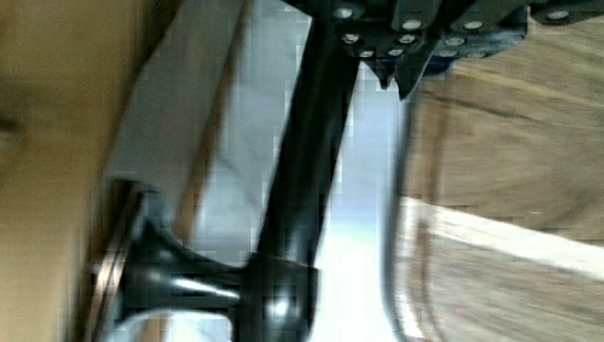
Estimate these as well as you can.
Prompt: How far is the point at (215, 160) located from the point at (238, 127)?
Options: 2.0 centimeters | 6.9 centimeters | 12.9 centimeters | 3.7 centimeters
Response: 2.0 centimeters

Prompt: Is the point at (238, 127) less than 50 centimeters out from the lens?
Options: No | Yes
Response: Yes

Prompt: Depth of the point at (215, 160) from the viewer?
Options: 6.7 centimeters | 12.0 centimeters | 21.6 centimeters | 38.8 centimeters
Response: 21.6 centimeters

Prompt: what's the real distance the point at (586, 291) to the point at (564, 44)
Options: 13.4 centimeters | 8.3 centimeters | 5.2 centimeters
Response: 13.4 centimeters

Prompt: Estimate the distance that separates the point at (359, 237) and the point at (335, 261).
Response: 1.7 centimeters.

